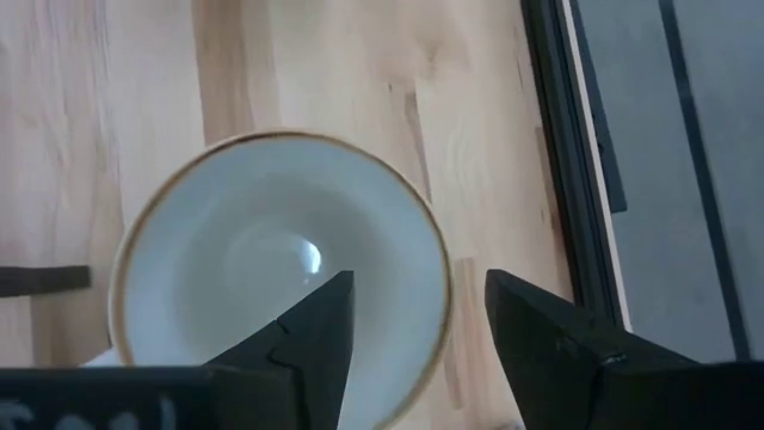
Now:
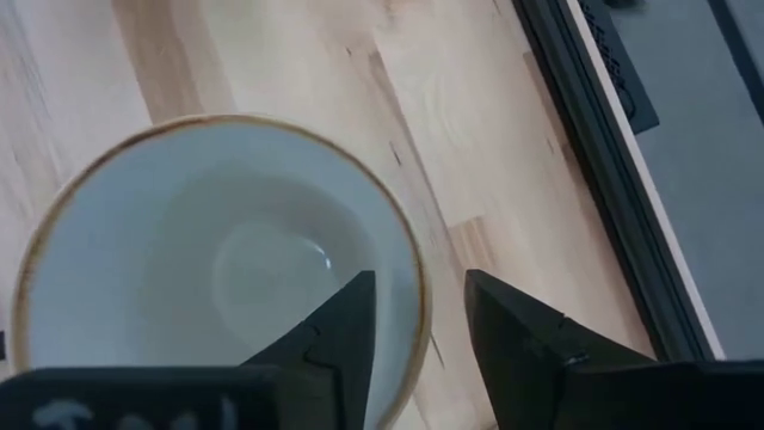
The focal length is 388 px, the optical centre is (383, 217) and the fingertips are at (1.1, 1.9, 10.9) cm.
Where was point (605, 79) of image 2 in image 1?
[597, 159]
